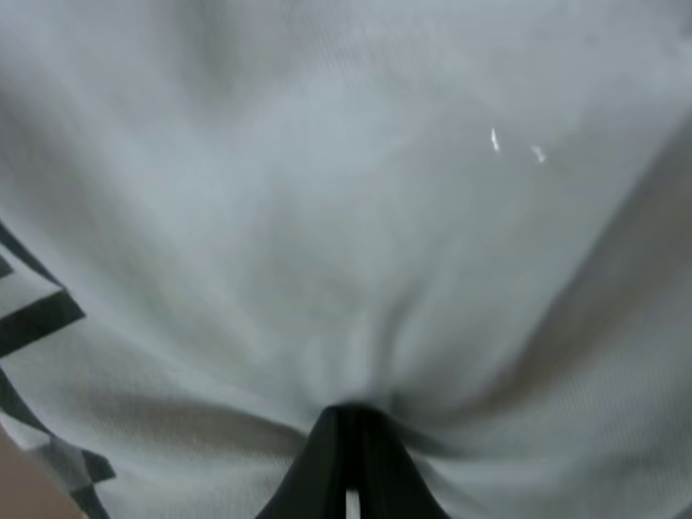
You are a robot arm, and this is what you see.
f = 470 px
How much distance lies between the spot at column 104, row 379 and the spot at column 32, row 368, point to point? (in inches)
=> 0.7 in
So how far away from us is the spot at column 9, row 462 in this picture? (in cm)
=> 12.6 cm
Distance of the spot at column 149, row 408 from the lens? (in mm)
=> 109 mm
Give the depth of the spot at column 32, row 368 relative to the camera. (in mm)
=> 111 mm
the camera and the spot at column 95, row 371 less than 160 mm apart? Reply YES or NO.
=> YES
